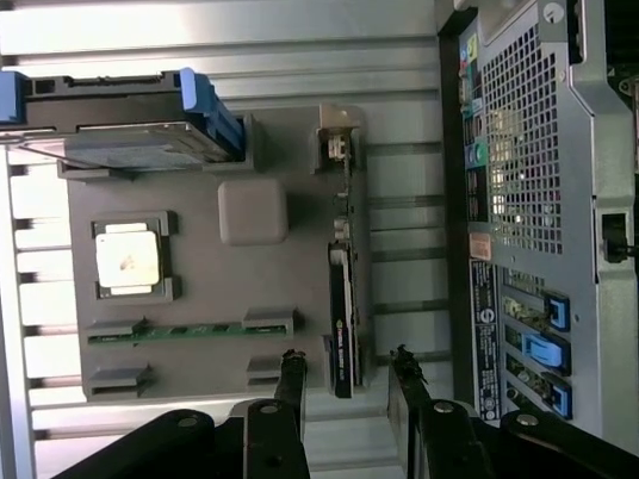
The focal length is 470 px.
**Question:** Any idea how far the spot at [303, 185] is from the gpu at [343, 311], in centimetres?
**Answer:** 11.1 centimetres.

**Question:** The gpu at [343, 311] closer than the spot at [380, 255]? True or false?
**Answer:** True.

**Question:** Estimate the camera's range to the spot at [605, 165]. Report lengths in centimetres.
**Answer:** 18.2 centimetres.

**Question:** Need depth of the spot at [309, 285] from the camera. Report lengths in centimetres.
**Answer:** 34.8 centimetres.

